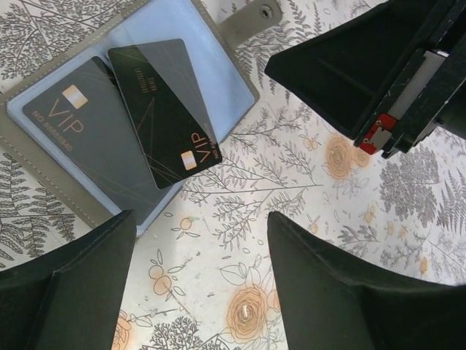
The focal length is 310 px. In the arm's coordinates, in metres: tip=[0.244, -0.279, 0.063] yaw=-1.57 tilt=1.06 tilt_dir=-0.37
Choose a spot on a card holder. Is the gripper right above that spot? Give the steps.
Card holder: at (258, 16)
Spot straight below the gripper: (161, 213)
Gap right in the picture ≈ 0.060 m
Gap up in the picture ≈ 0.134 m
Picture right, in the arm's axes = (cos(yaw), sin(yaw)) = (cos(-1.57), sin(-1.57)) = (0.001, -1.000)
Picture up, in the arm's axes = (-sin(yaw), cos(yaw)) = (1.000, 0.001)
Move = gap right · picture right + gap up · picture up = 0.060 · (0.001, -1.000) + 0.134 · (1.000, 0.001) = (0.134, -0.060) m
Goal = tip + move = (0.244, -0.279) + (0.134, -0.060) = (0.378, -0.339) m
Length of the move = √(0.134² + (-0.060)²) = 0.147 m
Lined up (within 0.02 m)? 0.147 ≥ 0.02, so no
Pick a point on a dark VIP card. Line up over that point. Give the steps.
Dark VIP card: at (152, 67)
Spot straight below the gripper: (161, 213)
Gap right in the picture ≈ -0.008 m
Gap up in the picture ≈ 0.088 m
Picture right, in the arm's axes = (cos(yaw), sin(yaw)) = (cos(-1.57), sin(-1.57)) = (0.001, -1.000)
Picture up, in the arm's axes = (-sin(yaw), cos(yaw)) = (1.000, 0.001)
Move = gap right · picture right + gap up · picture up = -0.008 · (0.001, -1.000) + 0.088 · (1.000, 0.001) = (0.088, 0.008) m
Goal = tip + move = (0.244, -0.279) + (0.088, 0.008) = (0.332, -0.271) m
Length of the move = √(0.088² + 0.008²) = 0.088 m
Lined up to begin with (within 0.02 m)? 0.088 ≥ 0.02, so no
